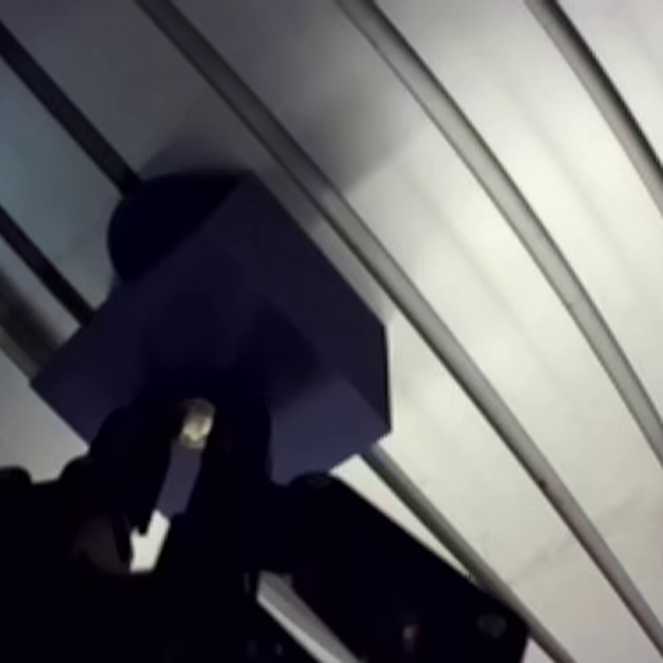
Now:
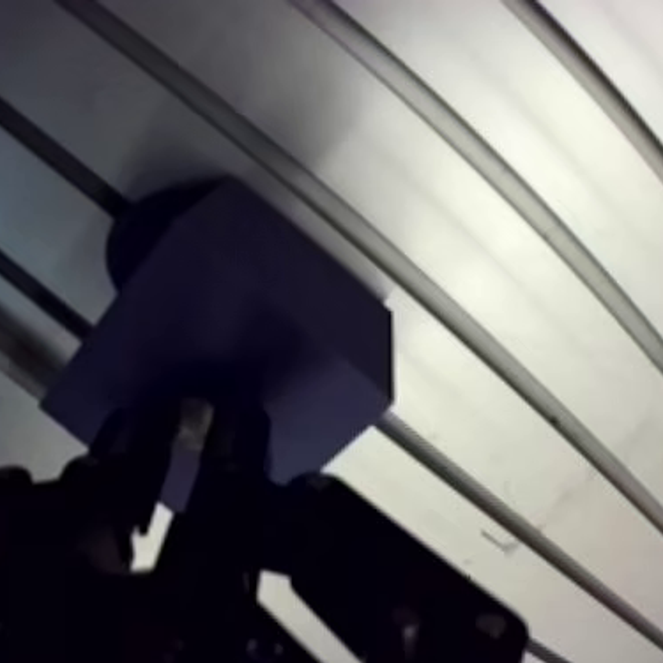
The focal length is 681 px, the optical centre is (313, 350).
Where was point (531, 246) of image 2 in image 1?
[553, 314]
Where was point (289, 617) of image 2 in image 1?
hidden
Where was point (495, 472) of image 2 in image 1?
[477, 526]
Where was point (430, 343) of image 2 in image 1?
[437, 393]
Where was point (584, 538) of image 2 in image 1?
[550, 600]
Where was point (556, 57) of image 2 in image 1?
[614, 132]
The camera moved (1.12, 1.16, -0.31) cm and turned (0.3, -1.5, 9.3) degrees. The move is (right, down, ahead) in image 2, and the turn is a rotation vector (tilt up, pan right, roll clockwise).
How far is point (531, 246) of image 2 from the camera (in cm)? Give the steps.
Match in image 1: (553, 314)
Lens distortion: too large to triangulate
Depth by eye ≈ 23.8 cm
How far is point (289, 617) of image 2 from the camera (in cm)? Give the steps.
Match in image 1: hidden, so can't triangulate
Depth by eye ≈ 31.1 cm
